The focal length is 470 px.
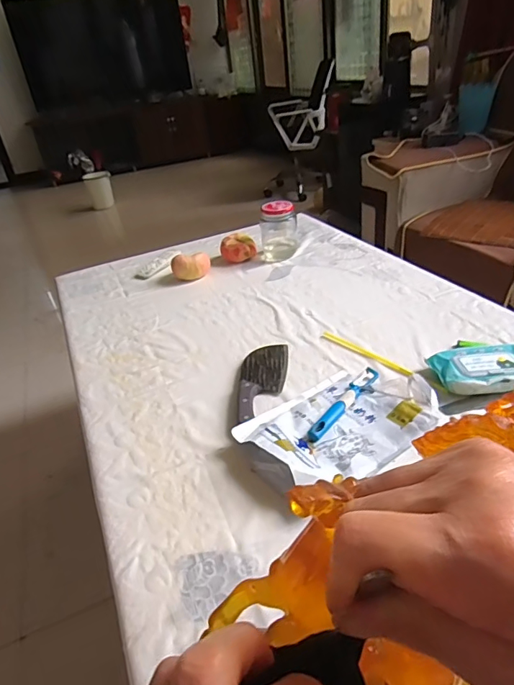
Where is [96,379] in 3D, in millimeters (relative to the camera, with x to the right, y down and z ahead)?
(-294, 68, 858)

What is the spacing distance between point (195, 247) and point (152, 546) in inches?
38.75

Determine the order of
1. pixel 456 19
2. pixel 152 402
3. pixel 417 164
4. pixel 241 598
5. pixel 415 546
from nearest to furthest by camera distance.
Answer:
pixel 415 546 → pixel 241 598 → pixel 152 402 → pixel 417 164 → pixel 456 19

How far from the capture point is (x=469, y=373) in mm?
705

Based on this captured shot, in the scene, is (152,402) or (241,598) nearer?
(241,598)

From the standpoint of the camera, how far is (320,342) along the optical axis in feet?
2.876

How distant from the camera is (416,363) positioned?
0.789m

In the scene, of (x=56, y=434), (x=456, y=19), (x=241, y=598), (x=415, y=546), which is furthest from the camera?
(x=456, y=19)

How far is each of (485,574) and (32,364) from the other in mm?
2055

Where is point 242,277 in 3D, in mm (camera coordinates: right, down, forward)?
(-37, -162, 1164)

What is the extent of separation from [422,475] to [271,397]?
0.592m

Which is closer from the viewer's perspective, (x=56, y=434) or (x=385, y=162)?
(x=56, y=434)

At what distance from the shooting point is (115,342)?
967 mm

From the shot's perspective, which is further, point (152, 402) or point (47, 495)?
point (47, 495)

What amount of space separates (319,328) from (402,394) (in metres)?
0.245

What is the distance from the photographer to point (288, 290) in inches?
42.36

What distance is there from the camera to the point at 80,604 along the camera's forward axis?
1113mm

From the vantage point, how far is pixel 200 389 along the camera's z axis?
79.5 centimetres

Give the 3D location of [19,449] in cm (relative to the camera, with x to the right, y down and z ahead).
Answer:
(-72.0, 32.5, 142.0)

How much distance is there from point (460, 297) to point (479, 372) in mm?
306

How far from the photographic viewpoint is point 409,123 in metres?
2.088

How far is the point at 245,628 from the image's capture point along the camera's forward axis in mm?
165

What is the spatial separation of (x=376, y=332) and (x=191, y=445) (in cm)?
41.6
